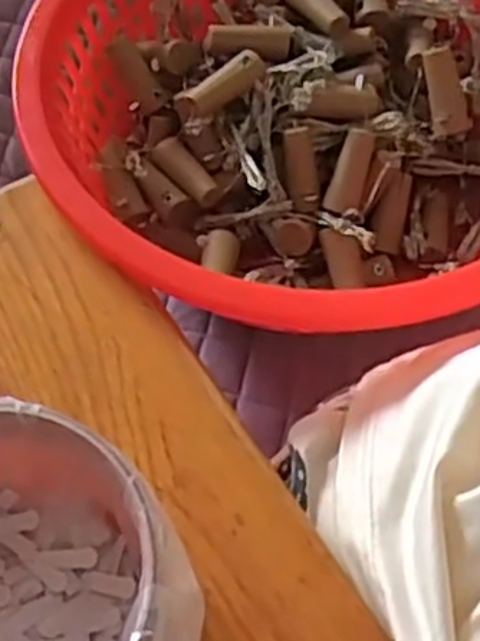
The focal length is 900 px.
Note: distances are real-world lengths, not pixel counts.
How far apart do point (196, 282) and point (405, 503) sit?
0.14m

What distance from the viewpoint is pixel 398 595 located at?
365 mm

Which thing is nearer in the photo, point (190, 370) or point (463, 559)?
point (463, 559)

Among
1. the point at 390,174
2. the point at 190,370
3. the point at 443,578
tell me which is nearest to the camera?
the point at 443,578

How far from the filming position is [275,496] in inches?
15.63

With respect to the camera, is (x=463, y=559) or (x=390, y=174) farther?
(x=390, y=174)

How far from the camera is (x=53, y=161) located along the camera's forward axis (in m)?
0.45

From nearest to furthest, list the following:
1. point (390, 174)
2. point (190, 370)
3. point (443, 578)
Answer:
point (443, 578), point (190, 370), point (390, 174)

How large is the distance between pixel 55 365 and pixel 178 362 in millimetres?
58

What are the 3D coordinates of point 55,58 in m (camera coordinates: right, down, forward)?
(-0.110, -0.156, 0.517)

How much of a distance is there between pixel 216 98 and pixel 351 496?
24.9 centimetres

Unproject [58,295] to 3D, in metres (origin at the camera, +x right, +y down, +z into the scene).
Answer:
(-0.090, -0.012, 0.438)

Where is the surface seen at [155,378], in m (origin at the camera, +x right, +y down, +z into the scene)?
(-0.039, 0.027, 0.417)

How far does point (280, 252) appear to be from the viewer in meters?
0.53

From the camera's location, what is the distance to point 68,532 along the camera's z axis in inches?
14.51

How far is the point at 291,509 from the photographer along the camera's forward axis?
0.40 metres

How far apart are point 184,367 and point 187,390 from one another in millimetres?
12

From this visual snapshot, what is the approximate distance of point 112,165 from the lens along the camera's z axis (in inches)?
21.20

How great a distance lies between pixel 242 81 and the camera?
52.6 centimetres

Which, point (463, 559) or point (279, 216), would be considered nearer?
point (463, 559)

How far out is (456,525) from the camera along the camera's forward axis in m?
0.37

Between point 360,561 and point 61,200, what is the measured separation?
0.22 m

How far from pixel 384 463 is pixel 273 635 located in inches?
3.36
